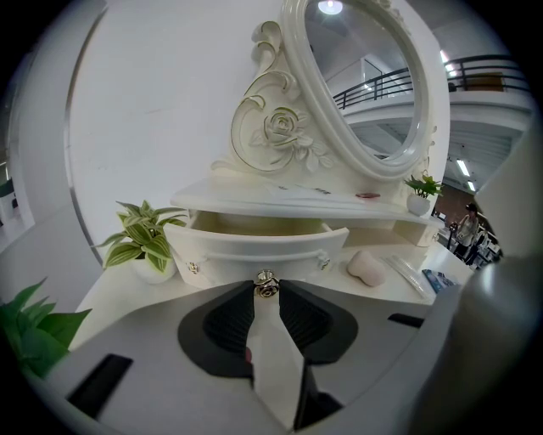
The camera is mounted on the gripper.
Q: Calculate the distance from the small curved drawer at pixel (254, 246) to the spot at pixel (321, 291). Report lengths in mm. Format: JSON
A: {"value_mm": 59}
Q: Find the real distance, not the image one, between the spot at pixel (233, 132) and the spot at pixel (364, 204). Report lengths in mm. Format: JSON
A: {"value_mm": 239}
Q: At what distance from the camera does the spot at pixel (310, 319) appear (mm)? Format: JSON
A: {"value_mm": 64}
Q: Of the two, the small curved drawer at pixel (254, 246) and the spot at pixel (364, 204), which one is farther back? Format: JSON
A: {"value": "spot at pixel (364, 204)"}
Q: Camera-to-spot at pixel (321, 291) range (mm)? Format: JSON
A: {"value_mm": 77}
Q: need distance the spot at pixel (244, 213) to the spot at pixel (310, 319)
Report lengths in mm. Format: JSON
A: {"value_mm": 95}
